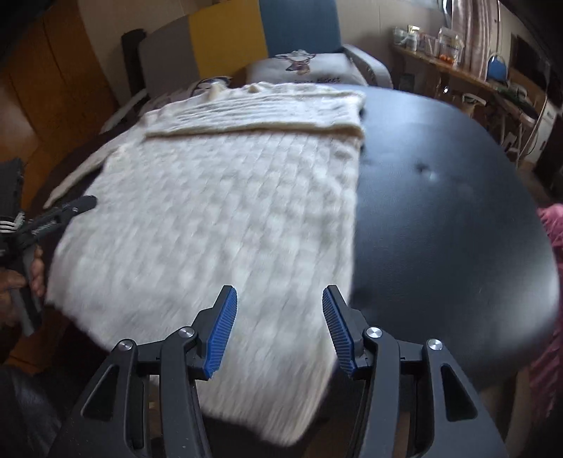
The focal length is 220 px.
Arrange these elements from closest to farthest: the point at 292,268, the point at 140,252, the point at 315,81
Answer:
1. the point at 292,268
2. the point at 140,252
3. the point at 315,81

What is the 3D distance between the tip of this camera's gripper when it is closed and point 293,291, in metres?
0.020

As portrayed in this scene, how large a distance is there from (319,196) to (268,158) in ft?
0.267

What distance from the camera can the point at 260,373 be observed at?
11.8 centimetres

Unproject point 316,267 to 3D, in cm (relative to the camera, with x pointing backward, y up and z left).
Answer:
(-15.3, -2.3, -2.8)

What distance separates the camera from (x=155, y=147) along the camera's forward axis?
30.8 centimetres

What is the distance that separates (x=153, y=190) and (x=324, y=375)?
264mm

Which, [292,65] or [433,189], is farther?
[292,65]

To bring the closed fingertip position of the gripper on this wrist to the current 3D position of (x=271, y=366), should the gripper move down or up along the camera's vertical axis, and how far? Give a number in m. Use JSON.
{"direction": "down", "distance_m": 0.046}

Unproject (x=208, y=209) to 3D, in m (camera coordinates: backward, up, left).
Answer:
(-0.200, 0.025, 0.066)

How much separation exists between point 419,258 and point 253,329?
138 millimetres

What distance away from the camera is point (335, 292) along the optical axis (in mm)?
107

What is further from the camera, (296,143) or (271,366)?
(296,143)

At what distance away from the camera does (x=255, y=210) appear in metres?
0.191

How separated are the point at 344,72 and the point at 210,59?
0.683 meters

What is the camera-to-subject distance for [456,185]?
0.612 ft

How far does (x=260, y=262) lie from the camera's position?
0.162 meters

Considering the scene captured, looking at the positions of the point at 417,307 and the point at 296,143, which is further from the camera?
the point at 296,143

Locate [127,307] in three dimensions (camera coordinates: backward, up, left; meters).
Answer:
(-0.152, -0.064, 0.135)

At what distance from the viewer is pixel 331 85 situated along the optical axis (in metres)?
0.375

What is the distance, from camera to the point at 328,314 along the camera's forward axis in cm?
10.4

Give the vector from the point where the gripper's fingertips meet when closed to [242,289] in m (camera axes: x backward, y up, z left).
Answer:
(-0.023, -0.002, 0.027)

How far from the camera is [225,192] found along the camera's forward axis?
8.27 inches

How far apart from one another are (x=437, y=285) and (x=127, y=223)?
315 mm

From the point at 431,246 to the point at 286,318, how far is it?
0.134 m

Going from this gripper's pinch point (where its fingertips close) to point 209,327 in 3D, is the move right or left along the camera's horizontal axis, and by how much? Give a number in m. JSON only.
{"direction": "left", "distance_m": 0.029}

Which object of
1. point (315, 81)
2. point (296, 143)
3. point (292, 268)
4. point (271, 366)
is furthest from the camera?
point (315, 81)
